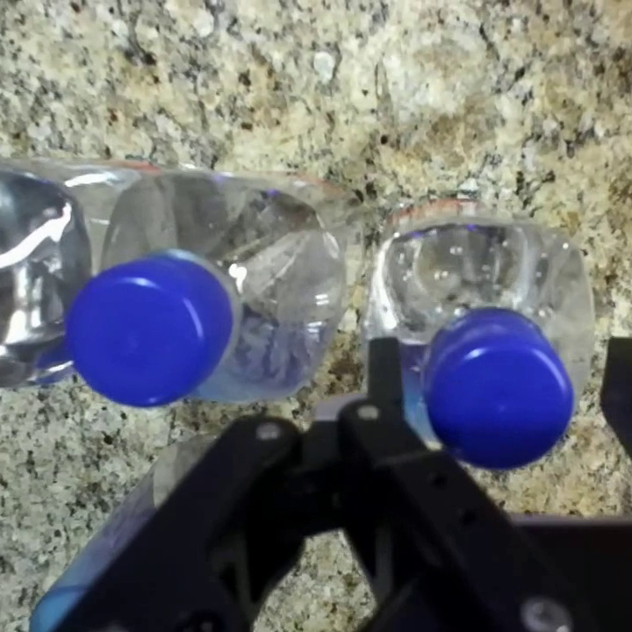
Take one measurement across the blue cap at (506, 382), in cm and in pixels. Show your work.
Physical size ≈ 2.8 cm
Endpoints: (433, 429), (555, 353)
Apparent size = sqrt((555 - 433)^2 + (429 - 353)^2) = 144 px
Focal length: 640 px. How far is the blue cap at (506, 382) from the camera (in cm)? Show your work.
Depth = focal length * physical size / apparent size = 640 * 2.8 / 144 = 12.4 cm
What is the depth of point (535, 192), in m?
0.29
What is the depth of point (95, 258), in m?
0.17
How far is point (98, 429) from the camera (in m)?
0.33
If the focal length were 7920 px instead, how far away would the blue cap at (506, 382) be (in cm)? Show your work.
Depth = focal length * physical size / apparent size = 7920 * 2.8 / 144 = 154.0 cm
